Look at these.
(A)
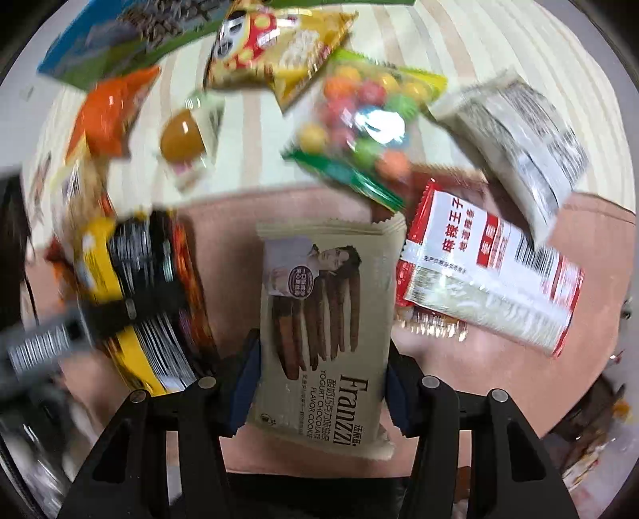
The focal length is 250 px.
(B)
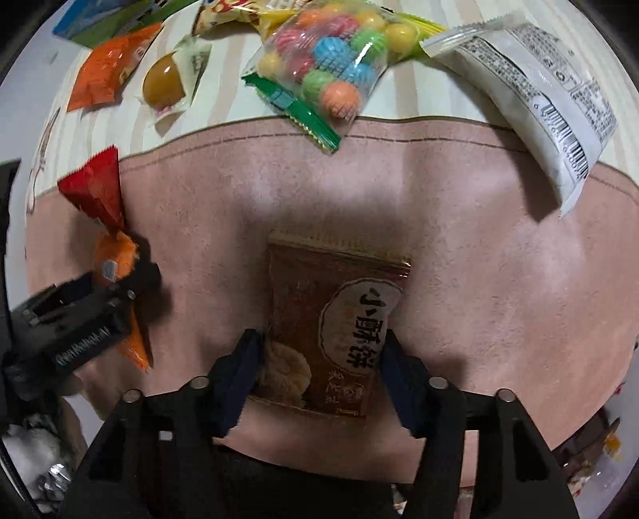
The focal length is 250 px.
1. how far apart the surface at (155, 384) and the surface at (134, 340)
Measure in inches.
Somewhere around 1.8 in.
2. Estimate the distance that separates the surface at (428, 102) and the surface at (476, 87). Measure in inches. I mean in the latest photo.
1.3 in
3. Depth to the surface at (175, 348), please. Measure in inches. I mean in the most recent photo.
6.3 in from the camera.
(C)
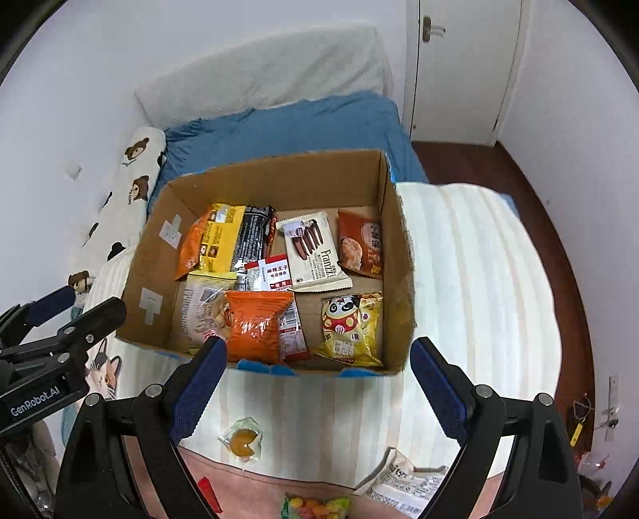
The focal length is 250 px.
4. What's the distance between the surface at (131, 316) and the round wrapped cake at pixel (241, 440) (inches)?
Best guess: 9.9 in.
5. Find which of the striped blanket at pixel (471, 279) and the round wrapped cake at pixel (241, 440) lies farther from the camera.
Looks like the striped blanket.
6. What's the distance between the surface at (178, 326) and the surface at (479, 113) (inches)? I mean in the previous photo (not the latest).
Around 9.2 in, point to point.
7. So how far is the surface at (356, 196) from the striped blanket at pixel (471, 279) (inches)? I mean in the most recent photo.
Around 9.2 in, point to point.
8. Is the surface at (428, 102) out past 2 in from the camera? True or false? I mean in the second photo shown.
true
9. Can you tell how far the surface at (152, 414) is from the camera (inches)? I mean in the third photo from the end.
It's roughly 2.1 in from the lens.
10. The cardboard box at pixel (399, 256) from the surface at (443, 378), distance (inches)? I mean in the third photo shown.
The distance is about 8.2 in.
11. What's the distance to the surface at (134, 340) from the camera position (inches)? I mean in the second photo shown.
6.2 in, roughly.
